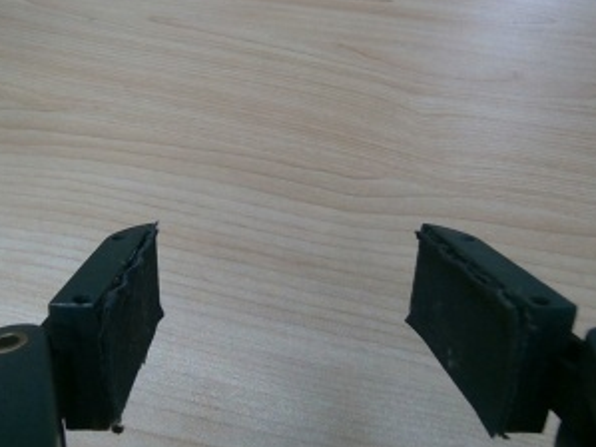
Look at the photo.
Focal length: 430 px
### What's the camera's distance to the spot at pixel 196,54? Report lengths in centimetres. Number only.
23.8

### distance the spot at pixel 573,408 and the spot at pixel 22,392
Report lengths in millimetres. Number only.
78

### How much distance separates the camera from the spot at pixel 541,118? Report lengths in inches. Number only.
8.9

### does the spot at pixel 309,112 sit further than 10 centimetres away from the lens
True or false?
true

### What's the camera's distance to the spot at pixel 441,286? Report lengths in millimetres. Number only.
95

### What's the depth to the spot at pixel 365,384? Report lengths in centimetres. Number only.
14.3

